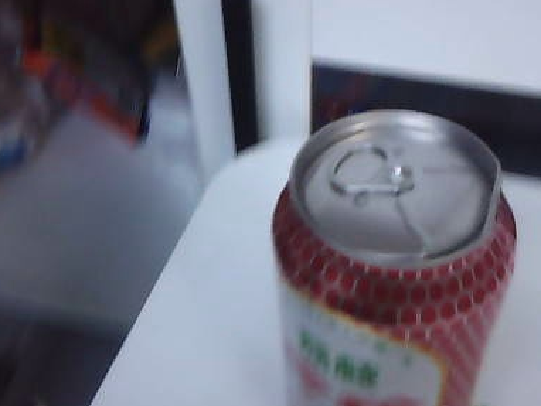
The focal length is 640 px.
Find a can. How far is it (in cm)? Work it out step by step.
Position in the image: (393, 222)
Edge pixels: (280, 304), (507, 285)
Span in pixels = sqrt((507 - 280)**2 + (304 - 285)**2) = 228 px
True span ~ 5.9 cm
Depth = focal length * true span / span in pixels = 640 * 5.9 / 228 = 16.6 cm
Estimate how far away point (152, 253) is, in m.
0.680
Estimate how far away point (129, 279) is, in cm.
65.6
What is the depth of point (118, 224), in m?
0.707
